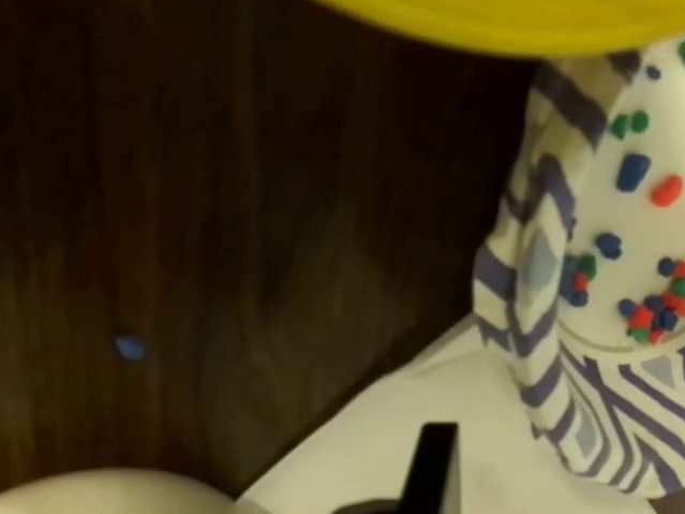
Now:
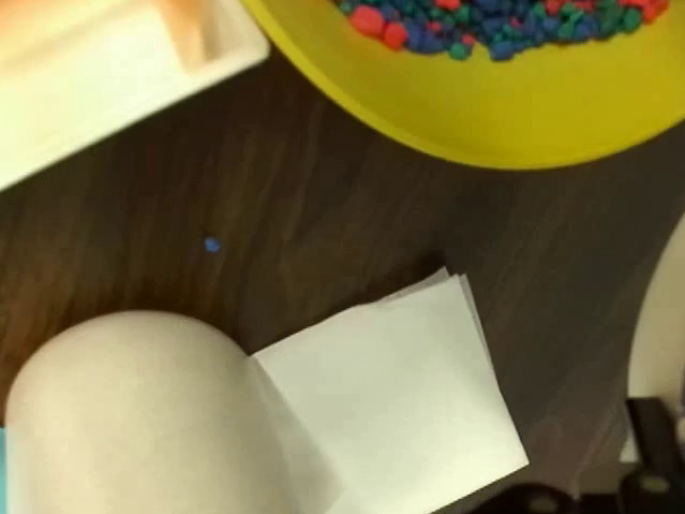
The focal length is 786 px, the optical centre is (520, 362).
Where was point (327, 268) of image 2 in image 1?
[323, 340]
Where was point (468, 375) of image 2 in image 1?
hidden
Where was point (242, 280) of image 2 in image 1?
[198, 390]
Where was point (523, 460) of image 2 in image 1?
out of view
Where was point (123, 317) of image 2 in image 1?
[13, 497]
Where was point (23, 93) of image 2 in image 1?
out of view
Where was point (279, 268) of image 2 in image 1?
[249, 358]
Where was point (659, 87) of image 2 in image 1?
out of view
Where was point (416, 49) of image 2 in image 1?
out of view
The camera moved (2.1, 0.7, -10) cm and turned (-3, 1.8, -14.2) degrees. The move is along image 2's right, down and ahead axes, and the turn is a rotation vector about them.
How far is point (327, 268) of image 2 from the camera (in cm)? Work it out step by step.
Same point in image 1: (323, 340)
Lens distortion: small
Without the rotation = (323, 340) rotated by (3, -1.8, 14.2) degrees = (313, 247)
Parallax in y = 247 − 268 = -21 px
Pixels from centre = 247 − 362 = -115 px
Depth = (focal length × move down − pixels from centre × move ahead) ÷ parallax = (786 × 0.7 − (-115) × (-10)) ÷ (-21) = (550.2 − 1150) ÷ (-21) = -599.8 ÷ (-21) = 28.6 cm
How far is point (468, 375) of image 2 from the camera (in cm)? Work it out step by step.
Same point in image 1: hidden, so can't triangulate
Depth by eye ≈ 33.6 cm
